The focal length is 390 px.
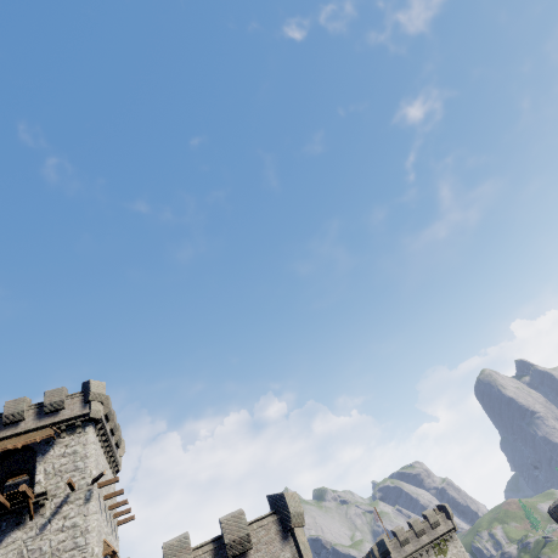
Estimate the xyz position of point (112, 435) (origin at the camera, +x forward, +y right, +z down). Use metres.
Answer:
(38.24, -14.54, 13.88)

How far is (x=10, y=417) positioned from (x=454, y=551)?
174 ft

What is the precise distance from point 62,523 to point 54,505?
1437 millimetres

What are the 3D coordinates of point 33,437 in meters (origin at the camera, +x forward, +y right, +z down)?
(31.51, -17.46, 11.26)

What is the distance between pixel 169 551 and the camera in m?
22.0

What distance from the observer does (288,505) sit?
23603 mm

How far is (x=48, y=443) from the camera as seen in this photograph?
1259 inches

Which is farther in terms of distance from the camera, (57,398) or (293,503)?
(57,398)

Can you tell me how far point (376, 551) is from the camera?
52.4 m

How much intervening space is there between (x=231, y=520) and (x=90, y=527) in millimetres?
11324

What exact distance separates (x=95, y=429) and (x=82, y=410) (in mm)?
1926

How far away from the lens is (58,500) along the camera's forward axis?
29342 millimetres

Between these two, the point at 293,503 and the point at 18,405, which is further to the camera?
the point at 18,405

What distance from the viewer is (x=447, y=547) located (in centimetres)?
5134

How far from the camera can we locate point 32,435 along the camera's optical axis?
31699 mm

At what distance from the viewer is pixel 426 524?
52597mm

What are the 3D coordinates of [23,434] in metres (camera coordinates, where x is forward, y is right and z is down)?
(32.00, -18.42, 11.24)

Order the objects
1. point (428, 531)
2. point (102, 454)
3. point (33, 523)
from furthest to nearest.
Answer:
point (428, 531), point (102, 454), point (33, 523)

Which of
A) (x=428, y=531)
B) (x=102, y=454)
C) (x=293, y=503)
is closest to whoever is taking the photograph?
(x=293, y=503)

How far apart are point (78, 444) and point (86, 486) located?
335 centimetres

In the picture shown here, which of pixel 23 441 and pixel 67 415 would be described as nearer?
pixel 23 441

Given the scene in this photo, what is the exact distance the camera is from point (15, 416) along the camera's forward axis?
32.4m

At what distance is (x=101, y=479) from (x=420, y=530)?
41.1 m
